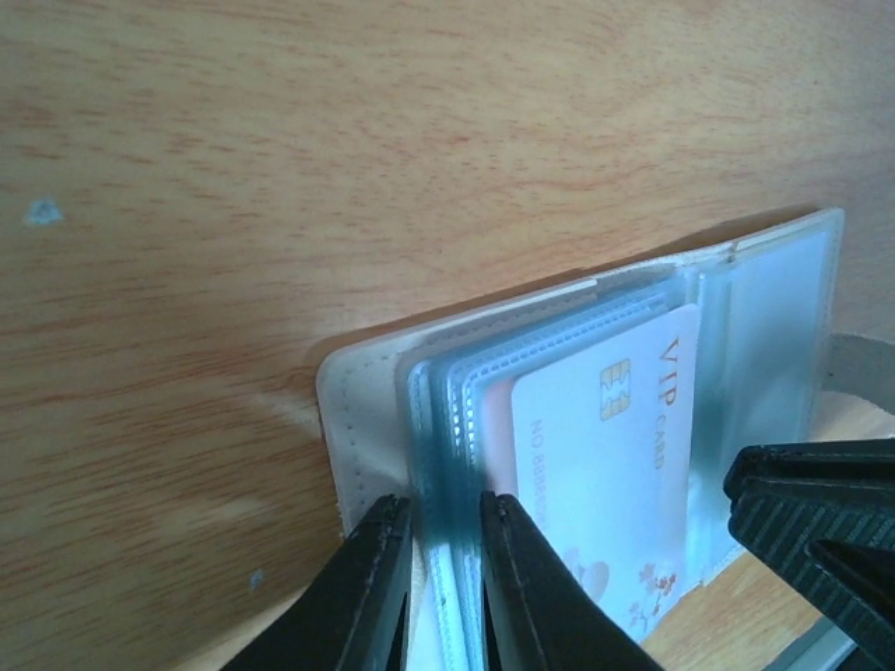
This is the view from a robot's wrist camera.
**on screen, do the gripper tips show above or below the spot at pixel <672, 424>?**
Below

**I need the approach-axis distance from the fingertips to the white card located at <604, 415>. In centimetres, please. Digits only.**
1.8

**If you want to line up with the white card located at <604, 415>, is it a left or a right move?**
right

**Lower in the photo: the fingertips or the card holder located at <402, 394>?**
The fingertips

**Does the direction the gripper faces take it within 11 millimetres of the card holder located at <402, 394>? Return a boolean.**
False

